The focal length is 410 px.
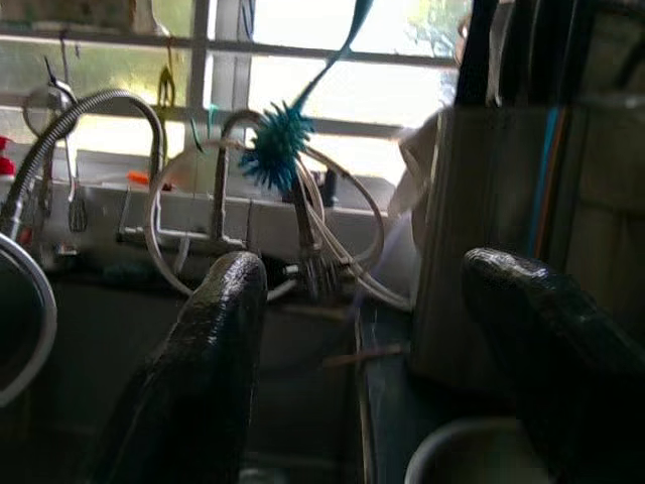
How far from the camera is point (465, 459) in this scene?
226 mm

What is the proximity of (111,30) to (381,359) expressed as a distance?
0.608 meters

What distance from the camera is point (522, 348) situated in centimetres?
7.5

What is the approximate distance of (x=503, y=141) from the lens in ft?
1.023

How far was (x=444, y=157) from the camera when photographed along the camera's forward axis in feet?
1.118

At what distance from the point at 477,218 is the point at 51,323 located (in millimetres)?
333

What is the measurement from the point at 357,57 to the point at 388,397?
46.6cm

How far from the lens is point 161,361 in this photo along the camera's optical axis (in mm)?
60

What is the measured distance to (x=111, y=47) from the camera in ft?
2.014

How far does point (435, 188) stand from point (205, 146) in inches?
13.51

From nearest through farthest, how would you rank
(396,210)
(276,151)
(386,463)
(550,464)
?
(550,464) → (386,463) → (276,151) → (396,210)

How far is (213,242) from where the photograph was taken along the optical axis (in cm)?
56.3

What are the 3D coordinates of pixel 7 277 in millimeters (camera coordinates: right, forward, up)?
(-226, 290, -29)

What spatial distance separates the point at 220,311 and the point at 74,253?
0.634 metres

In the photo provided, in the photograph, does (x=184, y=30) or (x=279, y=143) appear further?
(x=184, y=30)

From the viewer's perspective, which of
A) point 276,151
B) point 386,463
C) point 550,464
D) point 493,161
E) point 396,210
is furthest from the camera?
point 396,210

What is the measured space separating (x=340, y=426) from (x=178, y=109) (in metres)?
0.523

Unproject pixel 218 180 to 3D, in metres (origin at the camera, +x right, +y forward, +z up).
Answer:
(-0.143, 0.561, 0.078)

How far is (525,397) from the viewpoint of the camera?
7.4 cm

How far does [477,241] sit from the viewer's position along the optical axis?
32.1 cm

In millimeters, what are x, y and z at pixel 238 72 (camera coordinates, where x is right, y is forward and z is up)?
(-130, 634, 261)

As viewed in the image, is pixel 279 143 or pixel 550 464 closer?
pixel 550 464
